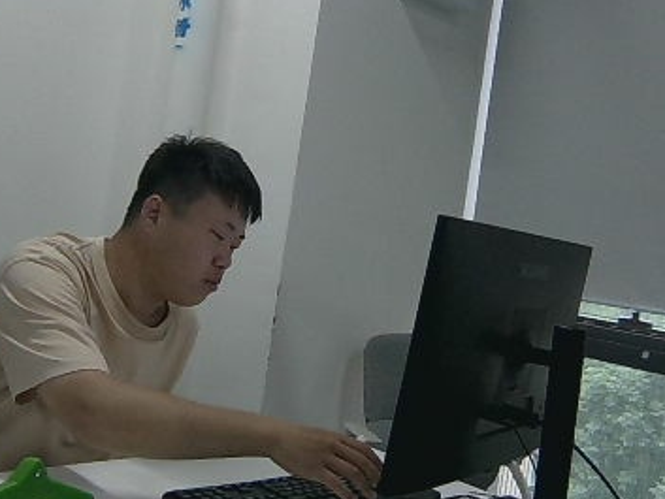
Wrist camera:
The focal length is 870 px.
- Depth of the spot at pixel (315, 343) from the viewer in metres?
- ~2.47 metres
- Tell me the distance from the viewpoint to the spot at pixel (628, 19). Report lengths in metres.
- ~2.60 metres
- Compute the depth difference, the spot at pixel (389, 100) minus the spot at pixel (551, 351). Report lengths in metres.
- ~1.38 metres
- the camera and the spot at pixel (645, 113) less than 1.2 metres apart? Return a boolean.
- False
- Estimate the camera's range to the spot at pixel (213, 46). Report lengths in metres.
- ~2.50 metres
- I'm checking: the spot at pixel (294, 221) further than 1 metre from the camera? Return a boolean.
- True
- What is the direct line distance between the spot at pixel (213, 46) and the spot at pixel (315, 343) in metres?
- ~0.90 metres
